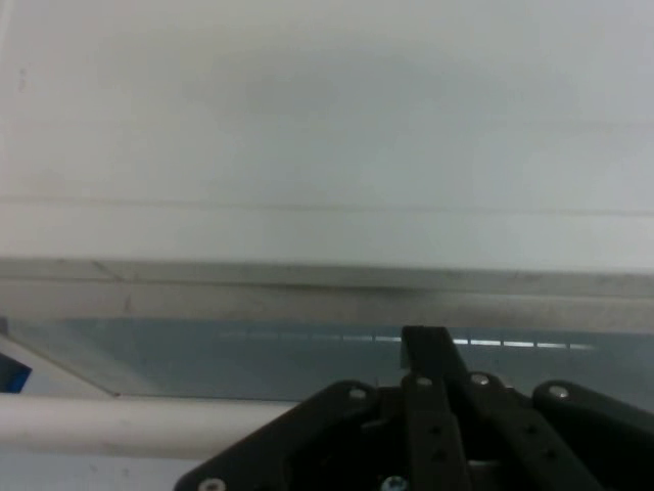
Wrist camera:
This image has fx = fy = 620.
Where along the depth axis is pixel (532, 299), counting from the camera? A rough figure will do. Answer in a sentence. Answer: The depth is 213 millimeters.
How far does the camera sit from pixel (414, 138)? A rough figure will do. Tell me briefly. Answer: Around 219 millimeters.
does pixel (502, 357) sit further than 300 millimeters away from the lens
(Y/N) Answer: Y
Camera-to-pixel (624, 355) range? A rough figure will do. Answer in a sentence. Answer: The depth is 472 millimeters.
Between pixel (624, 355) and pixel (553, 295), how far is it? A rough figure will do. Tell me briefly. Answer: Estimated: 307 millimeters.
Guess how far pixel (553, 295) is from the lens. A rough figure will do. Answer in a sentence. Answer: It's roughly 211 millimeters from the lens.
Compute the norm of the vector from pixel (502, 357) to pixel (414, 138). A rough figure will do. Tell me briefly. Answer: Best guess: 299 millimeters.
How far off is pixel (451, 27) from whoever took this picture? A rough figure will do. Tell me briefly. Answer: Somewhere near 237 millimeters.
